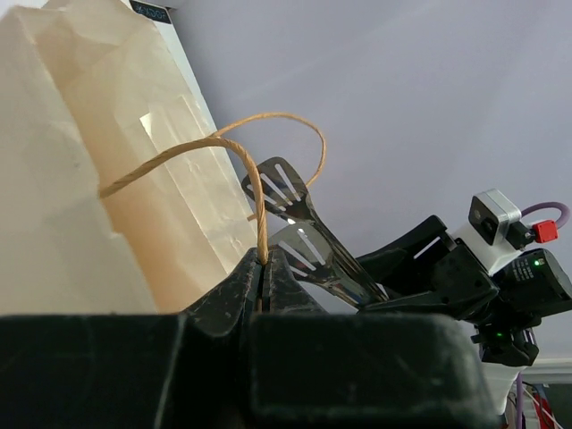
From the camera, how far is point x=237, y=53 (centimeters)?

I'd estimate 79.9 cm.

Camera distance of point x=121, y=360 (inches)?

I'd say 1.2 in.

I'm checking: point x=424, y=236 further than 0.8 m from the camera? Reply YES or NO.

NO

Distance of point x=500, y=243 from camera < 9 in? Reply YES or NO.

NO

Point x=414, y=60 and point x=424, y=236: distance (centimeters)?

45.3 cm

